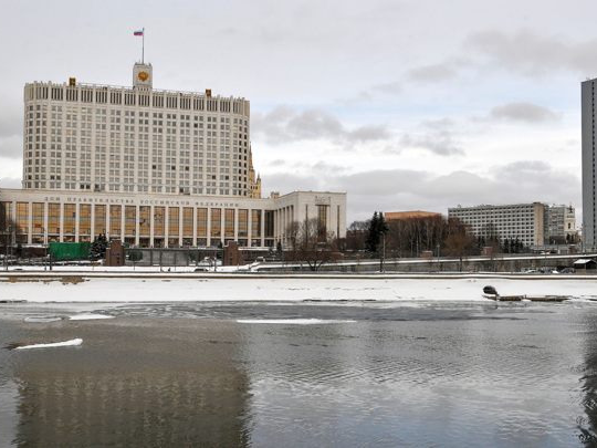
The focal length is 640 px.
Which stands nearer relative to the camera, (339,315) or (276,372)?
(276,372)

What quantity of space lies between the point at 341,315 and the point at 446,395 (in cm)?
2346

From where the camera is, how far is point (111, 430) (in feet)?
44.7

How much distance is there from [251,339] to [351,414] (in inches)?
555

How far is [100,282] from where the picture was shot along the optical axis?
56844 millimetres

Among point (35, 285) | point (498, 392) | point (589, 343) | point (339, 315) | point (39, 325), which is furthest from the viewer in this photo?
point (35, 285)

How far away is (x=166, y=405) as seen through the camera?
15985mm

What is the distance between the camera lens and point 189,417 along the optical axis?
1476 centimetres

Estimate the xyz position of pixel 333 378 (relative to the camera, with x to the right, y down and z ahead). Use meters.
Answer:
(1.07, 4.76, 19.72)

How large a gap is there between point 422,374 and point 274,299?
34732 millimetres

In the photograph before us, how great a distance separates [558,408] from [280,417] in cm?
702

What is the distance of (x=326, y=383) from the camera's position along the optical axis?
1903cm

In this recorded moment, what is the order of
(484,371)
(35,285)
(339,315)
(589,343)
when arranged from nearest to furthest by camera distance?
(484,371) < (589,343) < (339,315) < (35,285)

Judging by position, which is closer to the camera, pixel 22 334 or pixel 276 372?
pixel 276 372

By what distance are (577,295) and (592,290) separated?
364cm

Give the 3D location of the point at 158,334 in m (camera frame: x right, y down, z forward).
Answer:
(-6.64, 5.26, 30.64)

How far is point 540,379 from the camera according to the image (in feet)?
64.8

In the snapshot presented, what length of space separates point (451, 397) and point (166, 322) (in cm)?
2251

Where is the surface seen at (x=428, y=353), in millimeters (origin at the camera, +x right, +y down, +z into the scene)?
(5121, 5100, 25180)

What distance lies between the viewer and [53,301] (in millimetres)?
50911

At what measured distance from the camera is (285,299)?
5456cm

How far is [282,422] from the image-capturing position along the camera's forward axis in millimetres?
14549

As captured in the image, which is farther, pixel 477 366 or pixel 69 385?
pixel 477 366
